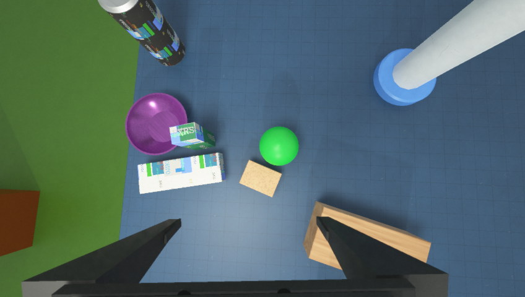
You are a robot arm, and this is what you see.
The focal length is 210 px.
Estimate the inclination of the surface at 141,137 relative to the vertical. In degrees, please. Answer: 46 deg
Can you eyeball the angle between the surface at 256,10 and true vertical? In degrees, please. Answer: 90 deg
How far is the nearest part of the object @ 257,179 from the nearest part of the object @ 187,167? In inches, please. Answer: 1.0 in
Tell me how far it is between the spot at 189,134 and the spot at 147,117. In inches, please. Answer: 5.6 in
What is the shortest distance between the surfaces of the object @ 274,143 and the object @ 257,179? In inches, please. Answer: 0.3 in
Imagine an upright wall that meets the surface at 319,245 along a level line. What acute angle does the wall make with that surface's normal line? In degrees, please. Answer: 0 deg
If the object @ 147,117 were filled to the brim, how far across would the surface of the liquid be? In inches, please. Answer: 3.8 in
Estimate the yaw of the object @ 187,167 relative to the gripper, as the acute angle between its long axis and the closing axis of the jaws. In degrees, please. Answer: 8 deg
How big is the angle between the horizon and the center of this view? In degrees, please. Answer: 84 deg
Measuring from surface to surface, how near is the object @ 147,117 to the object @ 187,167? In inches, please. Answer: 0.4 in
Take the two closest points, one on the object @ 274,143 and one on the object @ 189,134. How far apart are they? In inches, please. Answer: 3.0 in
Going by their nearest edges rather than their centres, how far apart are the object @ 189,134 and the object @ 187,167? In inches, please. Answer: 0.5 in
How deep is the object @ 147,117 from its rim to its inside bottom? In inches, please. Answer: 0.9 in
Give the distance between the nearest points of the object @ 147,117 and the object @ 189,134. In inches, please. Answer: 0.2 in
